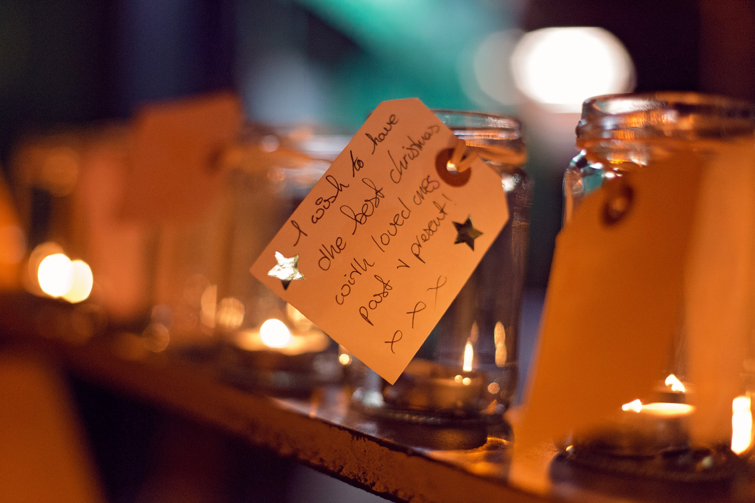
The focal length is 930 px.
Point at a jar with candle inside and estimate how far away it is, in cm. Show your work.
Location: (475, 314)
Endpoints: (436, 422), (518, 121)
Apparent size = √((518 − 436)² + (422 − 121)²) = 312 px
True size ≈ 11.8 cm
Depth = focal length × true size ÷ apparent size = 930 × 11.8 ÷ 312 = 35.2 cm
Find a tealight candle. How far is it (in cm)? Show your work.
Location: (643, 430)
Endpoints: (575, 443), (688, 419)
Apparent size = √((688 − 575)² + (443 − 419)²) = 116 px
True size ≈ 3.8 cm
Depth = focal length × true size ÷ apparent size = 930 × 3.8 ÷ 116 = 30.5 cm
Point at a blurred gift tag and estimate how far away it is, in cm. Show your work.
Location: (609, 308)
Endpoints: (531, 489), (682, 152)
Apparent size = √((682 − 531)² + (489 − 152)²) = 369 px
True size ≈ 11.8 cm
Depth = focal length × true size ÷ apparent size = 930 × 11.8 ÷ 369 = 29.7 cm
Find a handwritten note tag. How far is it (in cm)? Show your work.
Location: (387, 236)
Endpoints: (330, 335), (448, 130)
Apparent size = √((448 − 330)² + (335 − 130)²) = 237 px
True size ≈ 8.2 cm
Depth = focal length × true size ÷ apparent size = 930 × 8.2 ÷ 237 = 32.2 cm
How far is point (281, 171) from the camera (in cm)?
46.5
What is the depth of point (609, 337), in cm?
29.5
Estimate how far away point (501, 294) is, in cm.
36.0
